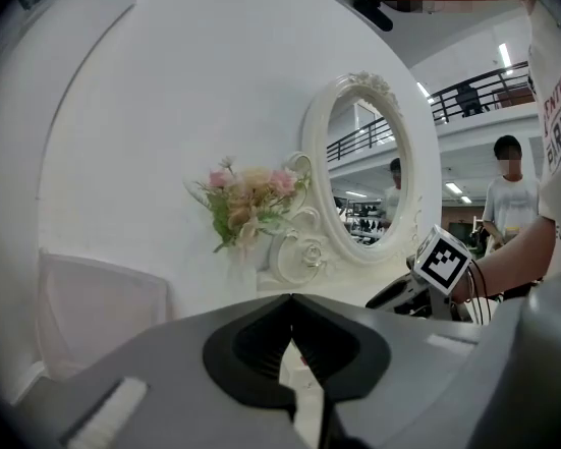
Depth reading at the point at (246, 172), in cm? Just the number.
19.7
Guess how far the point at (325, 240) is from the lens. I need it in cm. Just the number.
38.0
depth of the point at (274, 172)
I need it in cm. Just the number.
20.6
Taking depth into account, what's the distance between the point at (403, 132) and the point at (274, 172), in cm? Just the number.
65.8
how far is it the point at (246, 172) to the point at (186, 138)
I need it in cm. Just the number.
22.9
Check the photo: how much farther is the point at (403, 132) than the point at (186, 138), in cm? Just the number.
17.5
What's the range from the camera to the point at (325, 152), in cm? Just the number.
34.5
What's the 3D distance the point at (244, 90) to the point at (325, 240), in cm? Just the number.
44.4
